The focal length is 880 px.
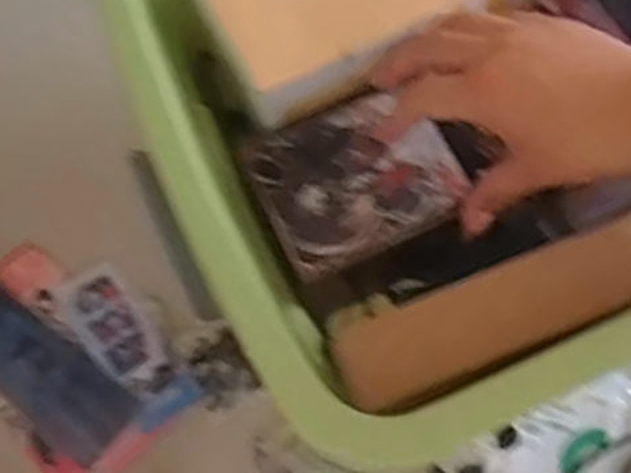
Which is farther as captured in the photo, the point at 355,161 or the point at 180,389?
the point at 180,389

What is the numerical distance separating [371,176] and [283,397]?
0.451ft

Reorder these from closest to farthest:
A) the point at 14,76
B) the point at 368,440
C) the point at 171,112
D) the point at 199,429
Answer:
1. the point at 368,440
2. the point at 171,112
3. the point at 199,429
4. the point at 14,76

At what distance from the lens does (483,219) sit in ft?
1.461

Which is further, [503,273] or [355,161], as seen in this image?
[355,161]

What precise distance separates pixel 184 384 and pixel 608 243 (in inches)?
14.35

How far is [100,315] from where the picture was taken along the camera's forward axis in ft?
2.254

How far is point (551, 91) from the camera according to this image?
1.282 feet

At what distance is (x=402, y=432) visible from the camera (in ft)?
1.257

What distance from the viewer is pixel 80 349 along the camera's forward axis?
677 mm

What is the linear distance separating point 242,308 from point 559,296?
0.147m

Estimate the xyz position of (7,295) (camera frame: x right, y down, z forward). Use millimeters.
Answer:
(-236, 45, 698)

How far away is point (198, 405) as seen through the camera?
0.655 metres

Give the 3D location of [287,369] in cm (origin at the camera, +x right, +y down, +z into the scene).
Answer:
(-1.2, 5.8, 38.7)

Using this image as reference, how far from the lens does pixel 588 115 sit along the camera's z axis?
0.387 meters

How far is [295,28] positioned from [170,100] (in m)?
0.079

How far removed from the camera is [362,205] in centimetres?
46.0

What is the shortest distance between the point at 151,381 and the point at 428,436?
1.079ft

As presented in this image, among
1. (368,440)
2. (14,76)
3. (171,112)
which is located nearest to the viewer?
(368,440)

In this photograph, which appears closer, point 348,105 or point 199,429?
point 348,105

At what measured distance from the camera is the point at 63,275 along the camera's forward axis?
708 mm

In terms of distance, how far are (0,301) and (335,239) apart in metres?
0.351

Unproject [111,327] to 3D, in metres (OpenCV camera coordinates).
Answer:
(-0.154, 0.068, 0.682)
